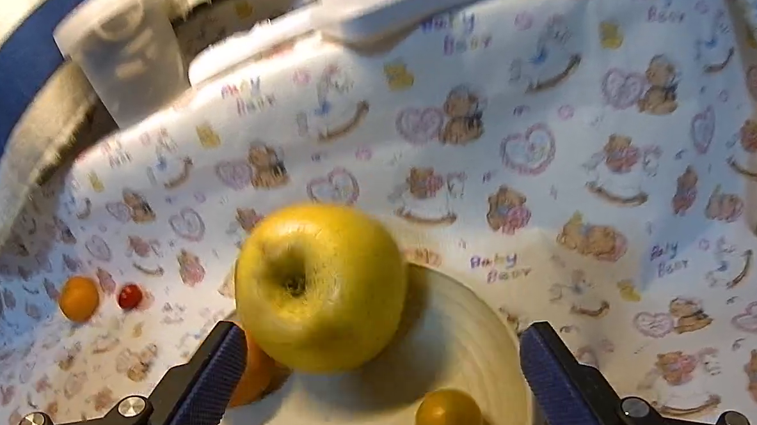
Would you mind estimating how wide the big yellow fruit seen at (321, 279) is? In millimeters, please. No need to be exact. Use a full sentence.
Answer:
Width-wise, the big yellow fruit seen at (321, 279) comes in at 81 mm.
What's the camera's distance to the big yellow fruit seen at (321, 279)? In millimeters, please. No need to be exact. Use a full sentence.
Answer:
Looking through the camera, the big yellow fruit seen at (321, 279) is about 168 mm away.
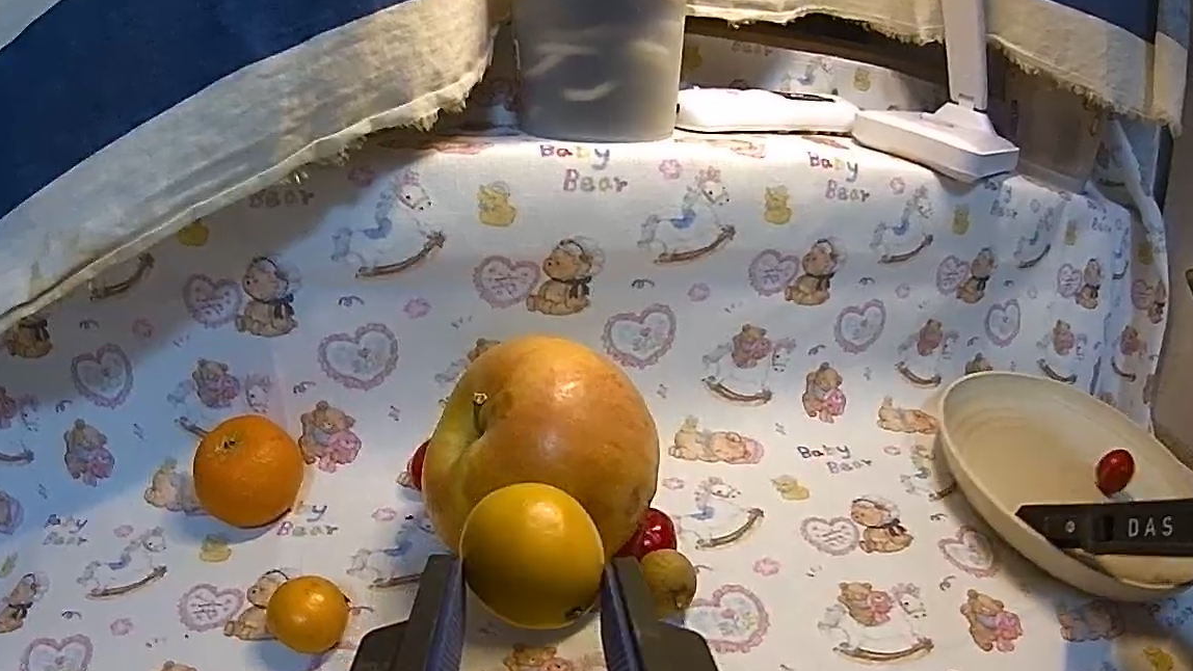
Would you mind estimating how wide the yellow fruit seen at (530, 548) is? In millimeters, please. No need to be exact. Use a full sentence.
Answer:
Width-wise, the yellow fruit seen at (530, 548) comes in at 29 mm.
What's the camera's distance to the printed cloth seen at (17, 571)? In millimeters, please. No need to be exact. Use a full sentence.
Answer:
Looking through the camera, the printed cloth seen at (17, 571) is about 232 mm away.
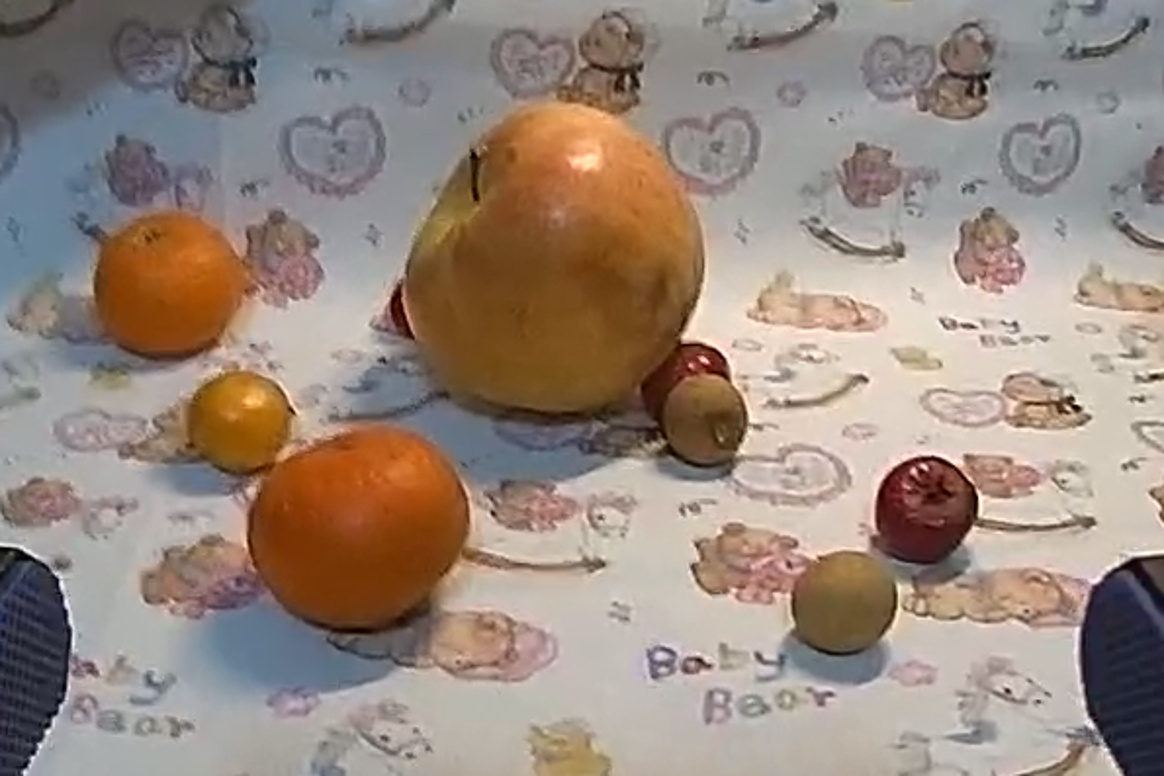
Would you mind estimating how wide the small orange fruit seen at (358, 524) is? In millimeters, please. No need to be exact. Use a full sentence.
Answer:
Width-wise, the small orange fruit seen at (358, 524) comes in at 49 mm.
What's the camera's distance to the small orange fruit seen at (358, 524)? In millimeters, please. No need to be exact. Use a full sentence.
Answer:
Looking through the camera, the small orange fruit seen at (358, 524) is about 243 mm away.
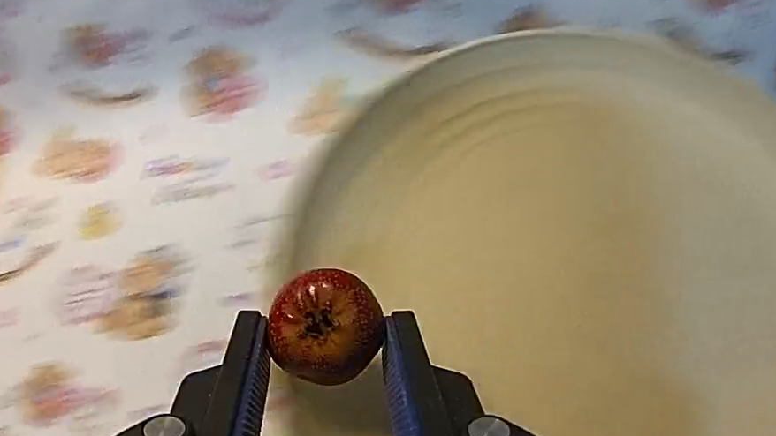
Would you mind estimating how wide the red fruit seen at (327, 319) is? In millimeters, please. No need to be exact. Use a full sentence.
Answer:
Width-wise, the red fruit seen at (327, 319) comes in at 25 mm.
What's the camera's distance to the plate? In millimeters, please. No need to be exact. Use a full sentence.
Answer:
Looking through the camera, the plate is about 157 mm away.
